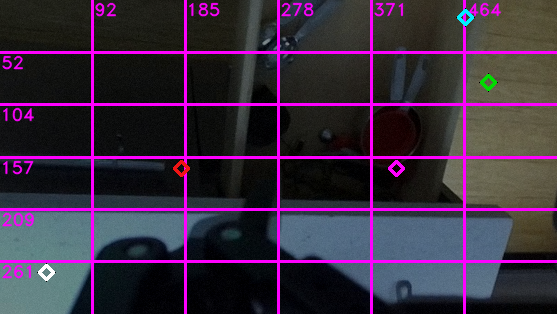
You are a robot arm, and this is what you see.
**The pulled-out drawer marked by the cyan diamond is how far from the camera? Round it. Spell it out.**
Sixty centimetres

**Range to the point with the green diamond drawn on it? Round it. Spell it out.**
One hundred seventy-one centimetres

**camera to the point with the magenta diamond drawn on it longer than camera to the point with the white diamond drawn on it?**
Yes

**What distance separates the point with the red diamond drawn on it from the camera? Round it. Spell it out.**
Sixty-three centimetres

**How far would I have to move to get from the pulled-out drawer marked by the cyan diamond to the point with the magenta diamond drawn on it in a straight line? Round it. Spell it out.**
Twenty-three centimetres

